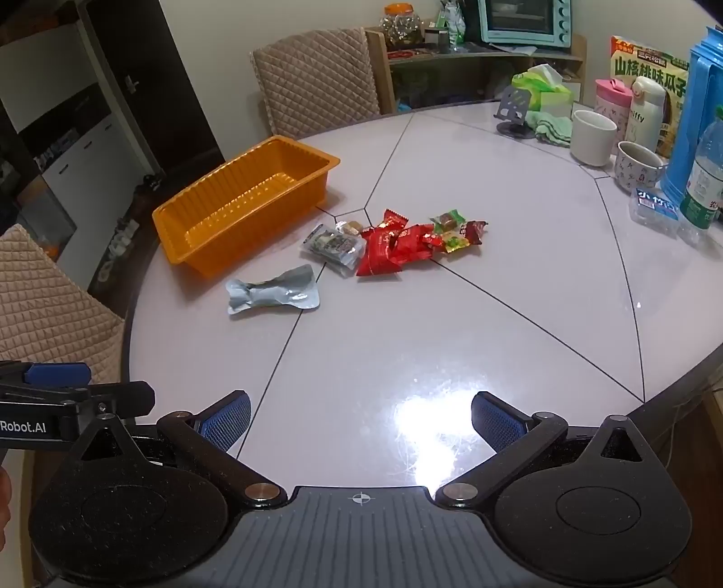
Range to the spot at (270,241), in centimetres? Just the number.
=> 47.3
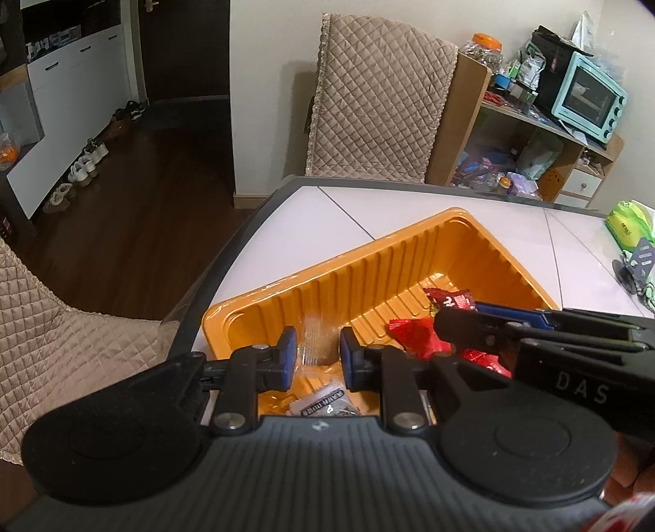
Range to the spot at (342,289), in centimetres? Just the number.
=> 24.2
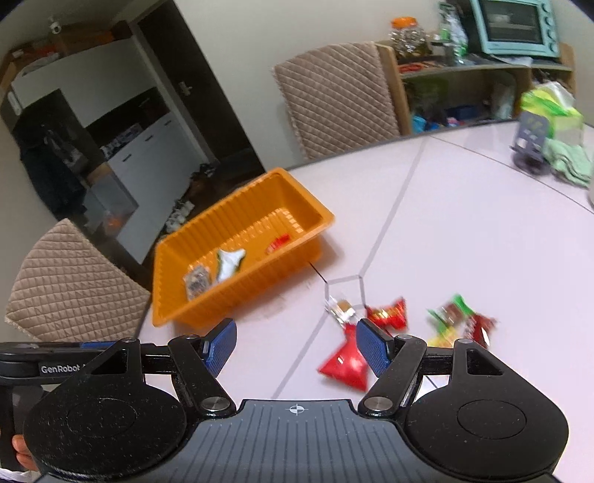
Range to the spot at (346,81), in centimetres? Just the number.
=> 93.3
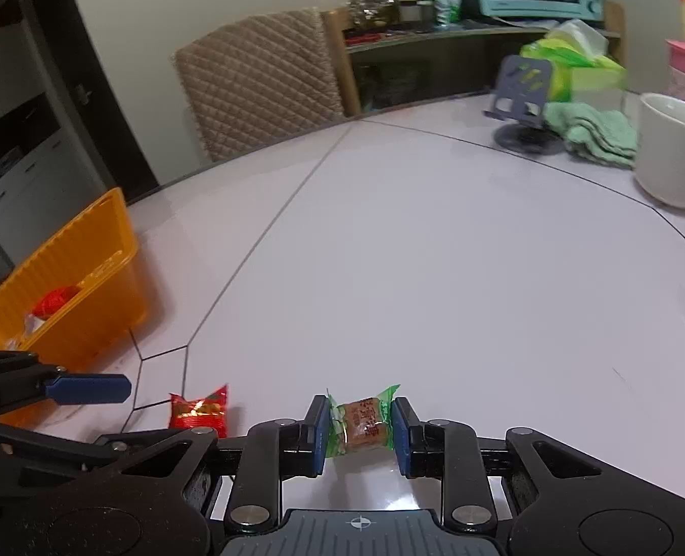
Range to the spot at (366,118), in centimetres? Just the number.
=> 50.5
